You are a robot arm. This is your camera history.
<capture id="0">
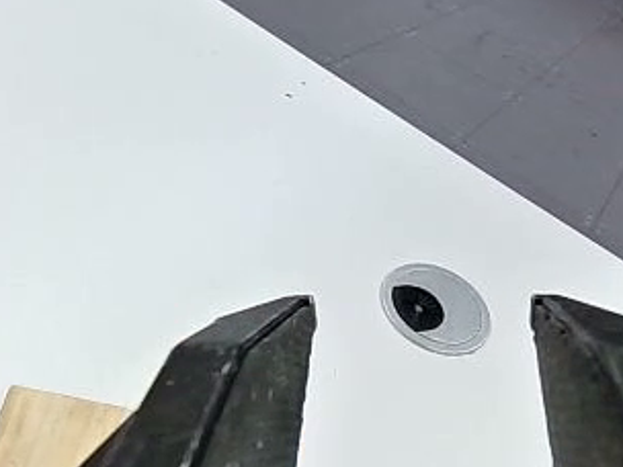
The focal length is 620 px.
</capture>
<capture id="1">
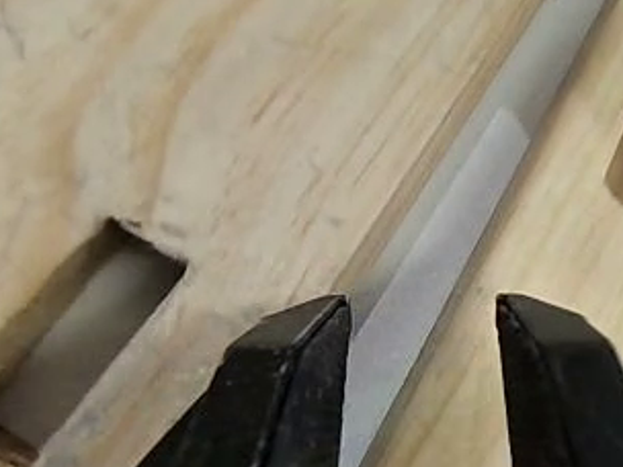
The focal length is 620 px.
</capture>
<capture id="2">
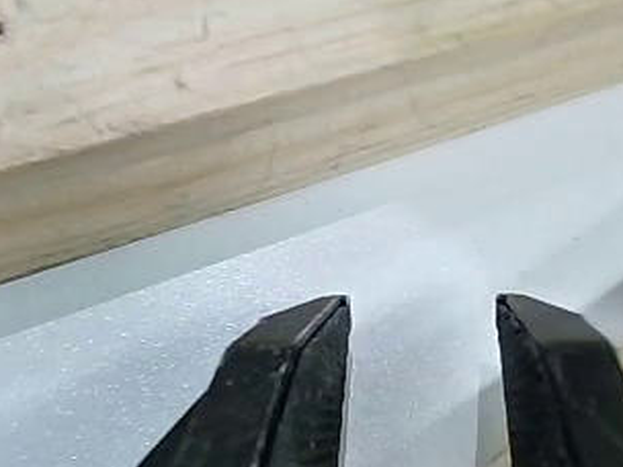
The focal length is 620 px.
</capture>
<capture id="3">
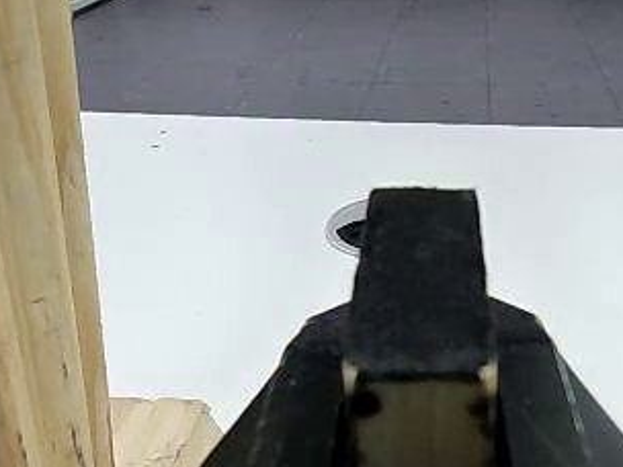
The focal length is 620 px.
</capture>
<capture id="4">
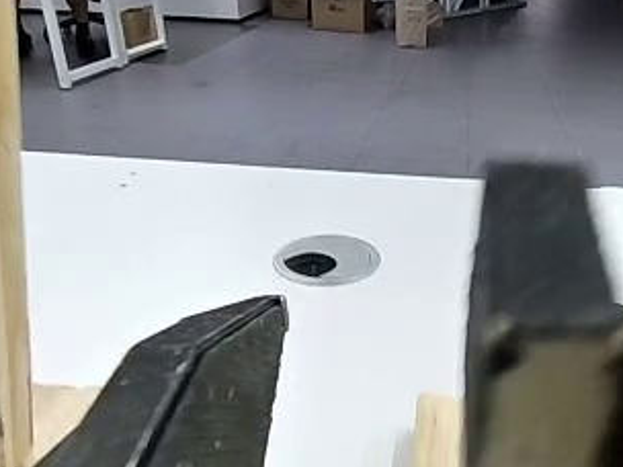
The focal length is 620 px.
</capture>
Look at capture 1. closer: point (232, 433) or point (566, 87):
point (232, 433)
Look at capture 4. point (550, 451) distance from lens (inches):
2.7
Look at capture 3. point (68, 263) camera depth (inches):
5.2
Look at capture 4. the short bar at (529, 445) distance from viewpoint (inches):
2.7
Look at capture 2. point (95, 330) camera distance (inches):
4.2
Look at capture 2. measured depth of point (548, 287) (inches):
4.5
